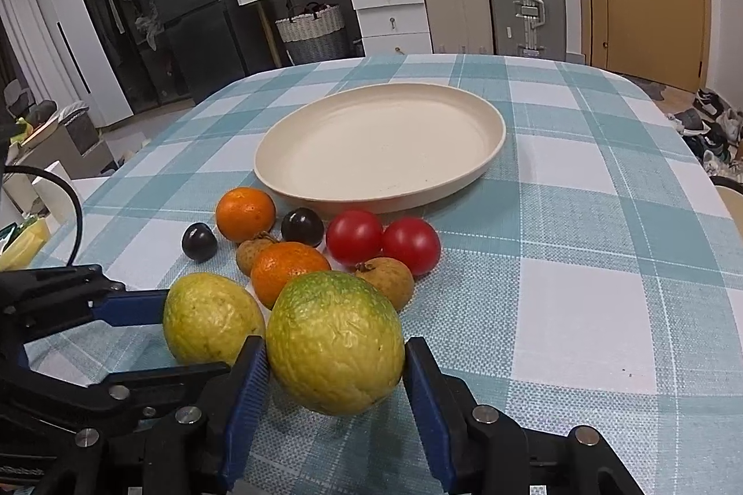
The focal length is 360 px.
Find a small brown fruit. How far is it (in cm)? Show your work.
Location: (384, 274)
Edge pixels: (369, 260), (410, 296)
Size in the image = √((410 − 369)² + (296 − 260)²) = 55 px
Physical size ≈ 2.5 cm
Depth = focal length × physical size ÷ size in the image = 360 × 2.5 ÷ 55 = 16.4 cm
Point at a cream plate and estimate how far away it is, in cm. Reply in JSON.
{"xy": [377, 148], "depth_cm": 28.0}
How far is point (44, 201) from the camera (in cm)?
51.8
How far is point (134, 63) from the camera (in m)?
2.11
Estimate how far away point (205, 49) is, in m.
1.79
